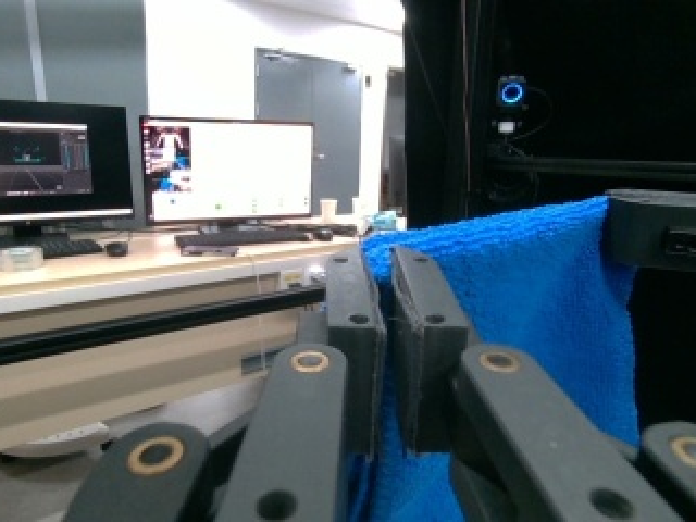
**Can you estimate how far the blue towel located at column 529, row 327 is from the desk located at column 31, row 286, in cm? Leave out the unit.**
119.2

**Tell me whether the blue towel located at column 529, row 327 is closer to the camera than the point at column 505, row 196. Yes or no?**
Yes

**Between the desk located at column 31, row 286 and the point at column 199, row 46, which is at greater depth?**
point at column 199, row 46

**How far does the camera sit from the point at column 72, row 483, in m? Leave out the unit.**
1.436

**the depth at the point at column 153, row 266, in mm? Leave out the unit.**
1233

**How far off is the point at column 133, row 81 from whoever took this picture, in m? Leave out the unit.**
1.637

